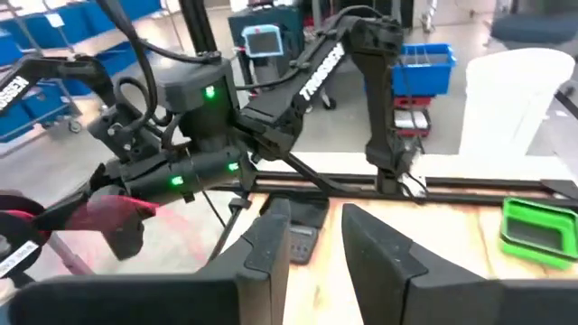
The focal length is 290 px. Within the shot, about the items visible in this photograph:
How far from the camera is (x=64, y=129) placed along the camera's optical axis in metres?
3.143

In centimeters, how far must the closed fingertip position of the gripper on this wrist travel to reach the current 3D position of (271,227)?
3.2

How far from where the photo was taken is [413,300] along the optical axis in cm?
5.8

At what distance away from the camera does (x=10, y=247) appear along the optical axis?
0.251m

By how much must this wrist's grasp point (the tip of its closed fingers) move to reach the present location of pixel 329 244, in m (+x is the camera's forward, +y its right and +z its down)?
(0.518, 0.072, 0.154)

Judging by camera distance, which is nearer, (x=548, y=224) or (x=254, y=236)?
(x=254, y=236)

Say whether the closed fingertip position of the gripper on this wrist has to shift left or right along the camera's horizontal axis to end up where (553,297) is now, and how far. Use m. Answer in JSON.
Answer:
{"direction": "right", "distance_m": 0.022}

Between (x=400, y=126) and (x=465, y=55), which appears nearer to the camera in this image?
(x=400, y=126)

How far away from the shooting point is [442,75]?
1.760m

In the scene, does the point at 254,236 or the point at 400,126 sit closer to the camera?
the point at 254,236

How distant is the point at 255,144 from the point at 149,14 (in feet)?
13.824

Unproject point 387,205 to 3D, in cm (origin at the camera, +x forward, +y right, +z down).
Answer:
(68.7, 22.9, 9.7)

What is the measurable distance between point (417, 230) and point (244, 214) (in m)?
0.405

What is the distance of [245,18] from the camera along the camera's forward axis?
2.215 m

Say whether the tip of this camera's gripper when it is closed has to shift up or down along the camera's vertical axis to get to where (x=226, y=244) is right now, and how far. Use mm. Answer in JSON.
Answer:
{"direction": "down", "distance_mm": 166}

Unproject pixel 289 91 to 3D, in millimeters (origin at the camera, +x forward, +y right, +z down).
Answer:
(362, -1, -90)

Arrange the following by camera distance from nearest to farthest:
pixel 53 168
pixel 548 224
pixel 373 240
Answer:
pixel 373 240, pixel 548 224, pixel 53 168

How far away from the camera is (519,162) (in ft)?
2.360

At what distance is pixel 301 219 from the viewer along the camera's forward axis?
0.687 metres

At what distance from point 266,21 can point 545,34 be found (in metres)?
1.906

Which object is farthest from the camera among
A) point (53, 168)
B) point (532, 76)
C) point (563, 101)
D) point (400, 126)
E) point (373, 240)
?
point (53, 168)

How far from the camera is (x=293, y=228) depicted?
650 millimetres

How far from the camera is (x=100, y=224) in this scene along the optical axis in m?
0.225

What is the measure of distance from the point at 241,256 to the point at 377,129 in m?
0.555

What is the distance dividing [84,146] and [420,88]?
2.951 metres

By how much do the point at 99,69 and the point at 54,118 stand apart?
3165 mm

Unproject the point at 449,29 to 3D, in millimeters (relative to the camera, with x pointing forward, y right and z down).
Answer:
(3636, 1990, -1690)
